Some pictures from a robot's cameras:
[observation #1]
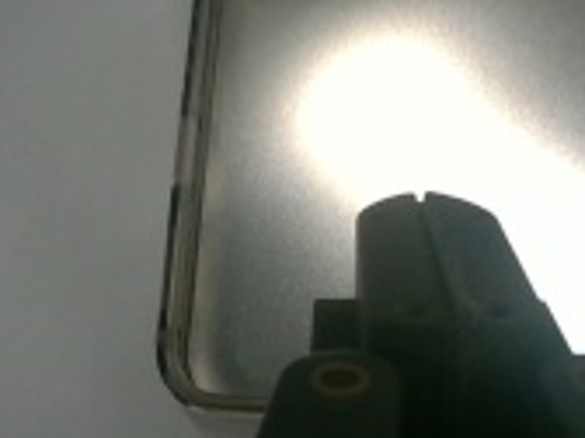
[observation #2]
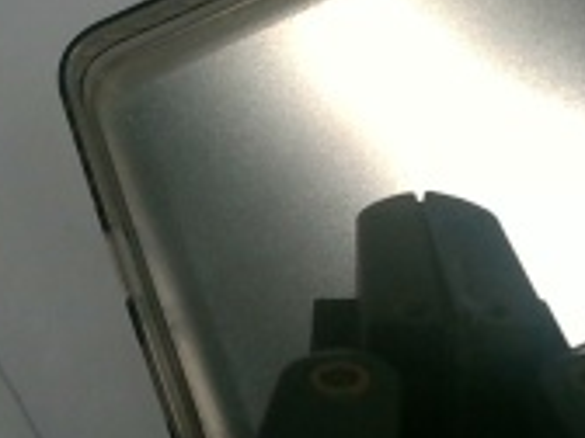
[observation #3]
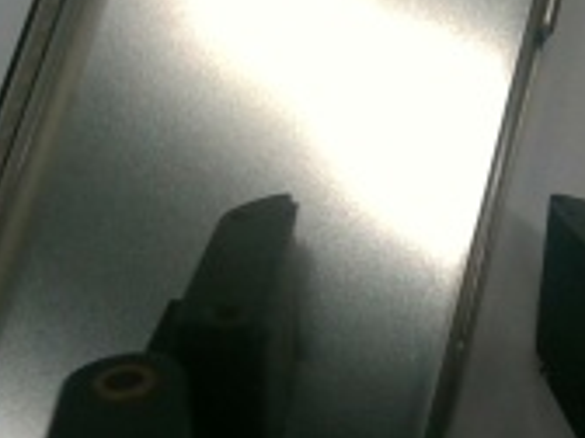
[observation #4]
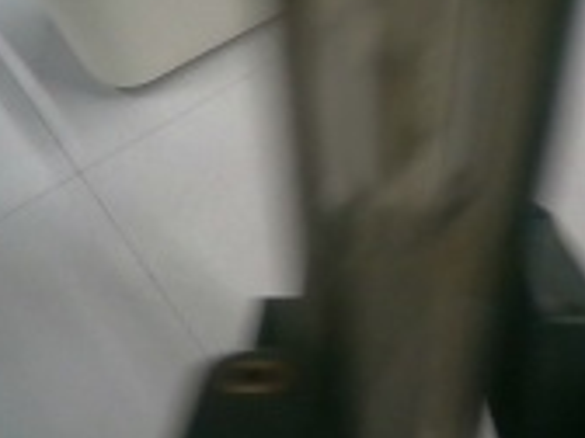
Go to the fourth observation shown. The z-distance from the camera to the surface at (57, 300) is 24.3 cm.
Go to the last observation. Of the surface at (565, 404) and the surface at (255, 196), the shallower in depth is the surface at (565, 404).
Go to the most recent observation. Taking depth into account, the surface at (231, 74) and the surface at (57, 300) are 10.7 cm apart.
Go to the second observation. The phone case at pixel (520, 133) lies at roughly 10.9 cm from the camera.
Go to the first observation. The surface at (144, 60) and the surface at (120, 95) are 0.7 cm apart.
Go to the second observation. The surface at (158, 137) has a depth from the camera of 11.1 cm.
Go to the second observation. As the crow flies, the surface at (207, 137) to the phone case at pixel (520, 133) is 4.6 cm.
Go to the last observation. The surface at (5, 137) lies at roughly 29.3 cm from the camera.
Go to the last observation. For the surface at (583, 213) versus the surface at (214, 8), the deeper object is the surface at (214, 8).
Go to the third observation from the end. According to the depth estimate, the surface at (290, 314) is 10.1 cm from the camera.
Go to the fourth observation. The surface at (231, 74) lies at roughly 29.1 cm from the camera.
